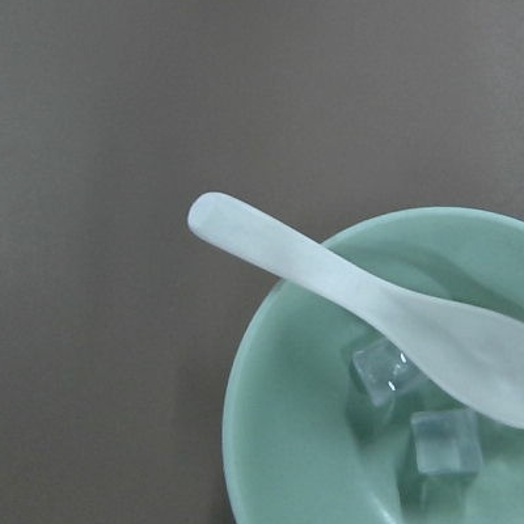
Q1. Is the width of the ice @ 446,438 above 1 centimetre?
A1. yes

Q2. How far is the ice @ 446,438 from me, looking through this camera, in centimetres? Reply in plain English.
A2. From where the picture was taken, the ice @ 446,438 is about 22.1 centimetres away.

